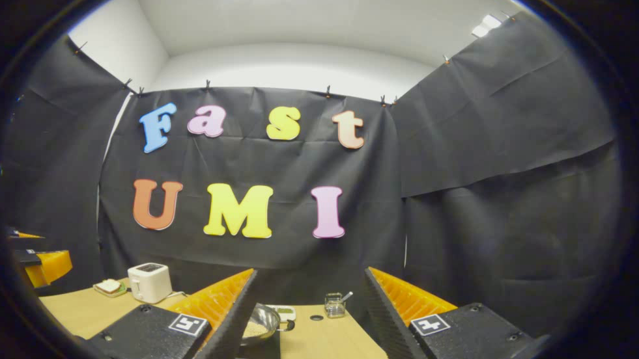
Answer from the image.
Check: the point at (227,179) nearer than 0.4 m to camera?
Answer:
Nope
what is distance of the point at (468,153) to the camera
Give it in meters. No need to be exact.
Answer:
0.71 m
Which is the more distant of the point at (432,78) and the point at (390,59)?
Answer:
The point at (390,59)
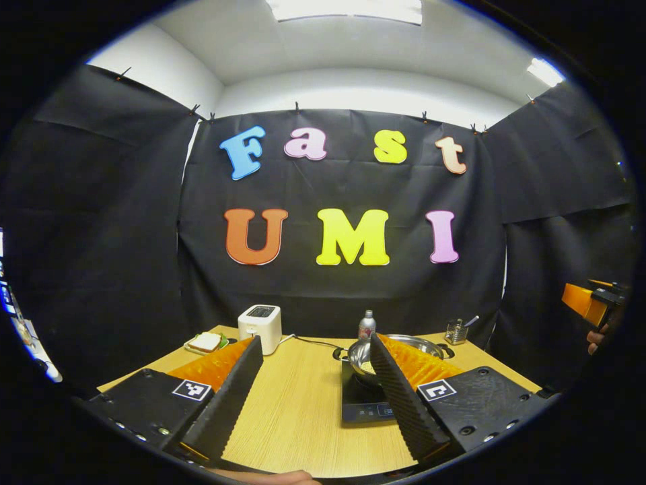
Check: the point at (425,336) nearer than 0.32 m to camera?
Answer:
Nope
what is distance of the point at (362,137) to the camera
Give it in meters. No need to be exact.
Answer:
1.07 m
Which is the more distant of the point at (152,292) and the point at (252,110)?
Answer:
The point at (252,110)
